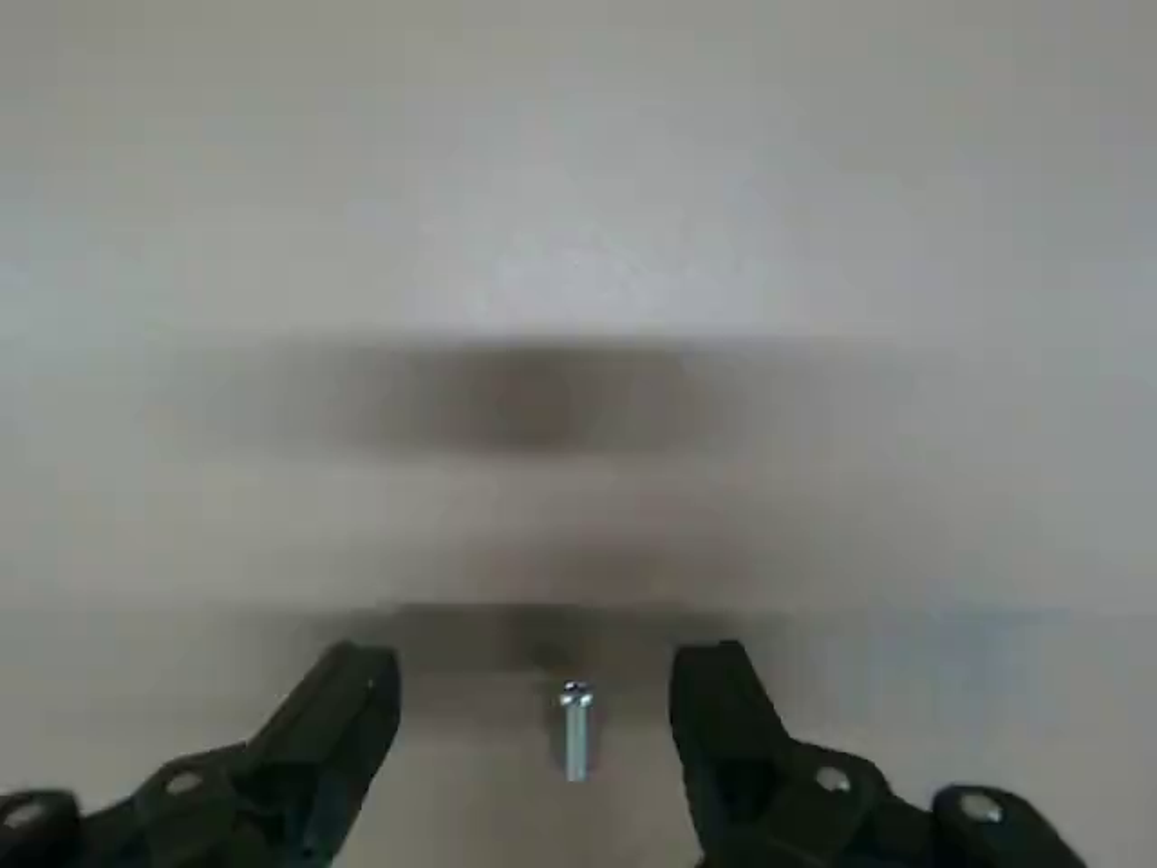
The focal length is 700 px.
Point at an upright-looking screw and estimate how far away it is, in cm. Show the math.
Position in the image: (575, 733)
Edge pixels: (576, 680), (576, 782)
Size in pixels = 782 − 680 = 102 px
Real size ≈ 3.0 cm
Depth = focal length × real size / size in pixels = 700 × 3.0 / 102 = 20.6 cm
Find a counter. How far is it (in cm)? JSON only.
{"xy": [545, 237], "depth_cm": 17.9}
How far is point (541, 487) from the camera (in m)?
0.188
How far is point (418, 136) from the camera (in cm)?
17.6
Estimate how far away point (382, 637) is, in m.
0.193
